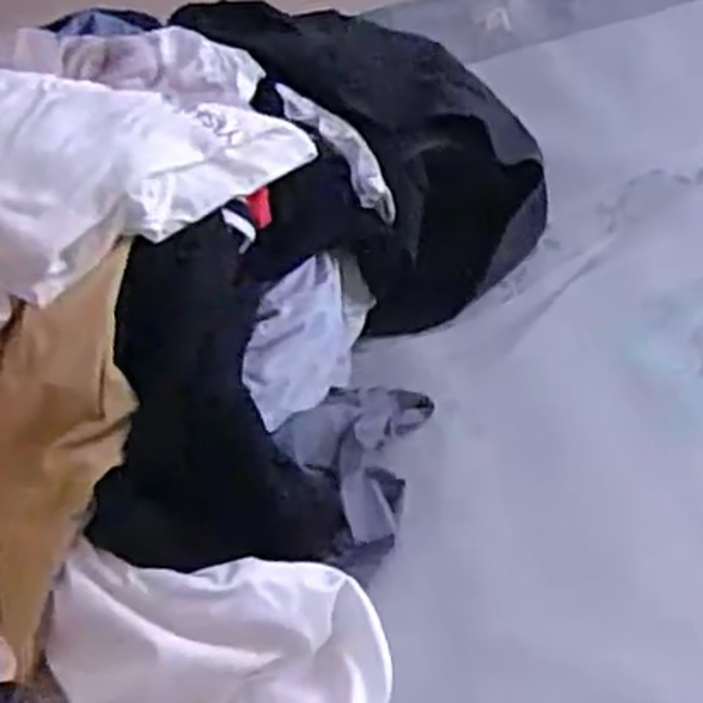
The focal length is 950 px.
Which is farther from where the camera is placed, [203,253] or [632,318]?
[632,318]

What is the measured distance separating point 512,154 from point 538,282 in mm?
127

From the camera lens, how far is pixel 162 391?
77.1 cm

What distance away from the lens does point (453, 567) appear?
0.80 metres

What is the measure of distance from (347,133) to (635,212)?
0.30 meters

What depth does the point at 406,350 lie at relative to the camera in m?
0.90

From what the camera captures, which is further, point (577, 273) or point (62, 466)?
point (577, 273)

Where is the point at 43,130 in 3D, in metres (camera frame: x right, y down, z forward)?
(-0.216, -0.160, 0.745)

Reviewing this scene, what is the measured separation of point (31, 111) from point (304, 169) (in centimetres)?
20.4

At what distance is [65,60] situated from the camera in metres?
0.82

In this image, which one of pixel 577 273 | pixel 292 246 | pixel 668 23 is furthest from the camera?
pixel 668 23

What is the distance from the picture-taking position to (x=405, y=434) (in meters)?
0.84

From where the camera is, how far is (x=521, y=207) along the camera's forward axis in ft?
2.94

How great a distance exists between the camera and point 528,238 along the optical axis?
35.71 inches

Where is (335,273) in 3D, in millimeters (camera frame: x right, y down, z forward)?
(-10, -66, 829)

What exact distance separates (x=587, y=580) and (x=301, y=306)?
329mm

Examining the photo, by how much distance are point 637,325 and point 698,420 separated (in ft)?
0.37

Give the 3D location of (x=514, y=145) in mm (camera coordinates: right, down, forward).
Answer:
(161, -202, 923)

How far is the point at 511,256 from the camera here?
90.5 centimetres

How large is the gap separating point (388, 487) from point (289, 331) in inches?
5.77

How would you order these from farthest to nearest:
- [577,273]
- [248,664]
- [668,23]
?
[668,23] > [577,273] > [248,664]

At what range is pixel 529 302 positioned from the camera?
90.2 centimetres
